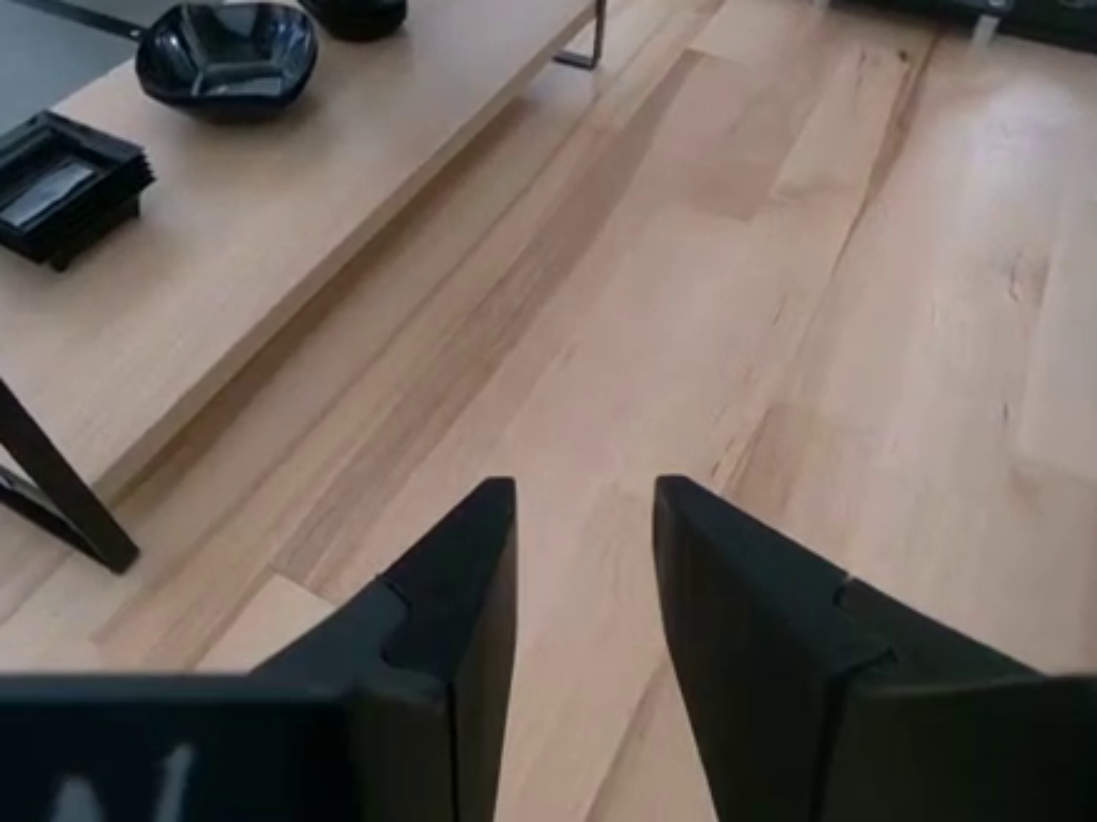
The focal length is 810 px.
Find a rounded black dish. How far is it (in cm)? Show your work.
Location: (224, 66)
Endpoints: (136, 62), (314, 62)
Apparent span = 314 - 136 = 178 px
Actual span ~ 8.6 cm
Distance = focal length * actual span / apparent span = 810 * 8.6 / 178 = 39.1 cm
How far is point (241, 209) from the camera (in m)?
0.356
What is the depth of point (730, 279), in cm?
39.1
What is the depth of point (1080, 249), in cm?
40.4
